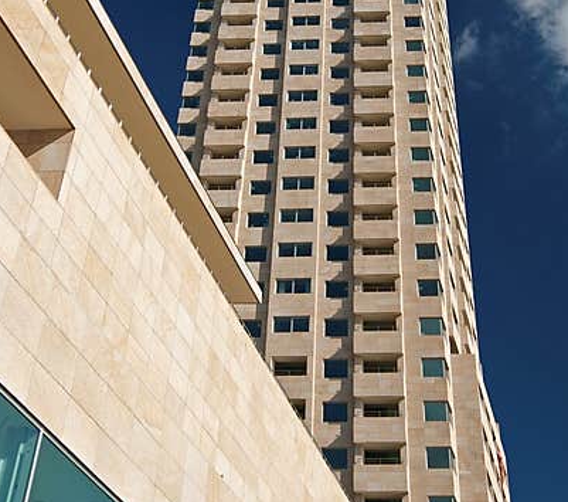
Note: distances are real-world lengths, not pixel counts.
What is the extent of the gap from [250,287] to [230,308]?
849cm

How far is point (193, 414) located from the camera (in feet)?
59.3

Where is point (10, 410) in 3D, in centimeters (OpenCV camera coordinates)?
(-353, 205, 1168)

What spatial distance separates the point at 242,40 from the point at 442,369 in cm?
3095

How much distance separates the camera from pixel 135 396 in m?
15.7

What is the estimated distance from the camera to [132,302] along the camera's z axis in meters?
16.5

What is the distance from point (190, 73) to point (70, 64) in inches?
2197

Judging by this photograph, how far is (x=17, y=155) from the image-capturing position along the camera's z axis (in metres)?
13.5

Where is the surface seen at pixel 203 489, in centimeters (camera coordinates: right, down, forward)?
(-158, 461, 1795)

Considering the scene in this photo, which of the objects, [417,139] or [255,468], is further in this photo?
[417,139]

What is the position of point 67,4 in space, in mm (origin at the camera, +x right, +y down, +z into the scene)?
(-4683, -5317, 19084)

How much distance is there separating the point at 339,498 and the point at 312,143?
137 feet

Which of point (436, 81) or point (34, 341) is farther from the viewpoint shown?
point (436, 81)

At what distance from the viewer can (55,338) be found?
13145mm

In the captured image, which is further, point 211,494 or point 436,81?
point 436,81

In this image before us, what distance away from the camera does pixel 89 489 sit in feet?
44.7

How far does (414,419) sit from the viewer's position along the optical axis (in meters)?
54.1

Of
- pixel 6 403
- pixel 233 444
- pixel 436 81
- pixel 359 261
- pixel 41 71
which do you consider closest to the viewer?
pixel 6 403

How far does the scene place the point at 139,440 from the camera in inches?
612

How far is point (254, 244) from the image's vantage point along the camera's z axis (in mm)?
61352

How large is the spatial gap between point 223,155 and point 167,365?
48.8m

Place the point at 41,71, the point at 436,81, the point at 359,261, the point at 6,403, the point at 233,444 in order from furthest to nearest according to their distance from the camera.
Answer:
1. the point at 436,81
2. the point at 359,261
3. the point at 233,444
4. the point at 41,71
5. the point at 6,403

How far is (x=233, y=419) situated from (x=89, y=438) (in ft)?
22.1
